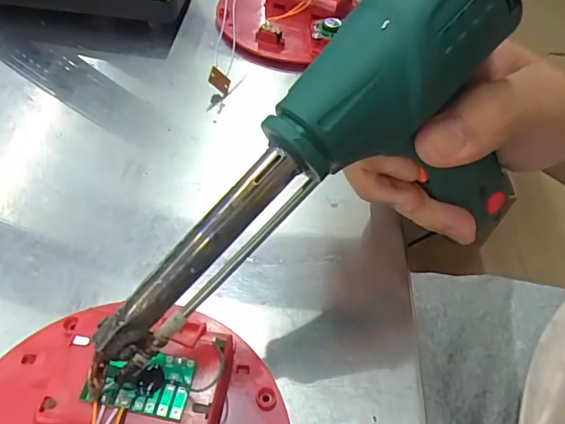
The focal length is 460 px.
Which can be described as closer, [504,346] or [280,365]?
[280,365]

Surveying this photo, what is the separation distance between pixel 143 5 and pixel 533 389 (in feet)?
1.252

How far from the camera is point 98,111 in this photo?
1.486 ft

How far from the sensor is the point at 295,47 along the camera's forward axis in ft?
1.128

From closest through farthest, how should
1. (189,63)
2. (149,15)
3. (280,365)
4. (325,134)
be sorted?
(325,134), (280,365), (149,15), (189,63)

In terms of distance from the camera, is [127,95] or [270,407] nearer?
[270,407]

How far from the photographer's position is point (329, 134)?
137mm

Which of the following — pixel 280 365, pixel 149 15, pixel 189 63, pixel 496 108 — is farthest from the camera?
pixel 189 63

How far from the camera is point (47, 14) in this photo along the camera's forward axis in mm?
354

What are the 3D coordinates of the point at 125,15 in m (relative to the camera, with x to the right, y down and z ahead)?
(-0.118, -0.147, 0.347)

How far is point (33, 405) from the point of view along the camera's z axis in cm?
17.2

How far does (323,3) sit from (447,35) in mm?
250

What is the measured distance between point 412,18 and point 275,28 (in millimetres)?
216

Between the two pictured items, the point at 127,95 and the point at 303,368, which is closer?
the point at 303,368

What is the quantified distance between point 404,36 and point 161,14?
256 millimetres

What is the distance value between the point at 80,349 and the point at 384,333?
178 millimetres

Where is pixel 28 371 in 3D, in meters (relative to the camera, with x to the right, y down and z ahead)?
(-0.098, 0.062, 0.179)

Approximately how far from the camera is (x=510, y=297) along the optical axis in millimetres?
404

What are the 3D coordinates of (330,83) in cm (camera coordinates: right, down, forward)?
(1.5, -3.9, 14.0)

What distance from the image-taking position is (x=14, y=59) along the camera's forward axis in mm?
411

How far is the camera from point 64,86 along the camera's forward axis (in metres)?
0.435

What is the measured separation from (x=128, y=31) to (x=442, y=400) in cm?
36.1

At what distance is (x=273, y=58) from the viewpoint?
33.5cm
